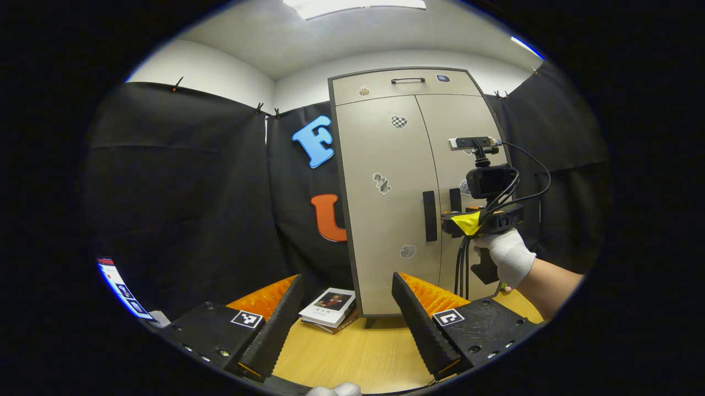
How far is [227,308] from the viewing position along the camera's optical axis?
0.065m

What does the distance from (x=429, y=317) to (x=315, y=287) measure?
1137 mm

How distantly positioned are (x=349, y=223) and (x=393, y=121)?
341 millimetres

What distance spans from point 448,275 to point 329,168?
2.742 feet

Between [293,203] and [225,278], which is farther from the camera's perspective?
[293,203]

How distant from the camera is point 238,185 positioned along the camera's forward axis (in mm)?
749

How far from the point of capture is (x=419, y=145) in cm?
42.3

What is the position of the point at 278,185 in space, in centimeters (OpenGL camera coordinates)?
(-42.4, 10.5, -97.6)

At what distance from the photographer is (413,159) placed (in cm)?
42.9

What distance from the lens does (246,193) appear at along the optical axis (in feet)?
2.590

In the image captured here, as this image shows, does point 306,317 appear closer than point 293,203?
Yes

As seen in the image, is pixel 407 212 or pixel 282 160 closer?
pixel 407 212

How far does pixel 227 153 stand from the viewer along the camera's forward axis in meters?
0.695

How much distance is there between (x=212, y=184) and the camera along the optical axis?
2.032 feet

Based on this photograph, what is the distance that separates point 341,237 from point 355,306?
44.1 cm

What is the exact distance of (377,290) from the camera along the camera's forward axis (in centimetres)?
48.3

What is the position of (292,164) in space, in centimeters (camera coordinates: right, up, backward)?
(-35.0, 24.5, -99.2)
